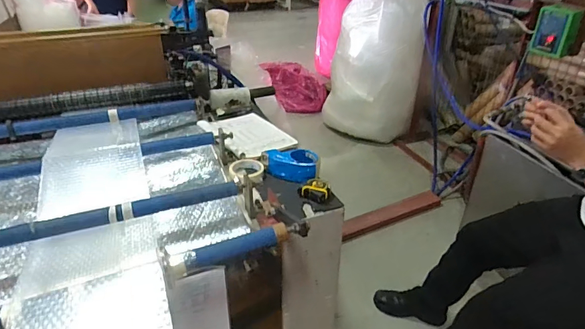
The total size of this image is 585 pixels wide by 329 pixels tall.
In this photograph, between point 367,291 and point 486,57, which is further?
point 486,57

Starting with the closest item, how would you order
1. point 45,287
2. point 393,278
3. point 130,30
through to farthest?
point 45,287 < point 130,30 < point 393,278

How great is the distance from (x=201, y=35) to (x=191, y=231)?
866 mm

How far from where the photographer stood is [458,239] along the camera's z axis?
147.1 cm

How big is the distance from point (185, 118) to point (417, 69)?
1.831 meters

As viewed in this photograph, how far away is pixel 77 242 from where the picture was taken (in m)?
0.772

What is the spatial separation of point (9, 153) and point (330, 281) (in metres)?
1.042

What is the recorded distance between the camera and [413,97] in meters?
2.722

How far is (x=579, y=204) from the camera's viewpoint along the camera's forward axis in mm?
1081

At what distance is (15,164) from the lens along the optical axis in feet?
3.787

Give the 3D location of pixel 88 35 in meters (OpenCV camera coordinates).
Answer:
(-0.699, -0.442, 1.351)

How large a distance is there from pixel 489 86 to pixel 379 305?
5.798 feet

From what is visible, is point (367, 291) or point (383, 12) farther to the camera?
point (383, 12)

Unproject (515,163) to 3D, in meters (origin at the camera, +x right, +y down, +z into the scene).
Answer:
(0.930, -0.004, 1.646)

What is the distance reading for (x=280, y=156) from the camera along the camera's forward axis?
1.086 m

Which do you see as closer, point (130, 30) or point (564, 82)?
point (130, 30)

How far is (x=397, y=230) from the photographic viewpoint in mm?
1830

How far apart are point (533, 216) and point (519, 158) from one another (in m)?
0.516

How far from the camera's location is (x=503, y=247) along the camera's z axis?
51.87 inches

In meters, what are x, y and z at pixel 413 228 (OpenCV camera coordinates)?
(0.572, 0.303, 1.865)

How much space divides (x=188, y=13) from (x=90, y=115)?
0.512m

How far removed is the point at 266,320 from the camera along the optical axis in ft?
3.398

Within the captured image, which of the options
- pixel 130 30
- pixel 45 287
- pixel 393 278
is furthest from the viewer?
pixel 393 278
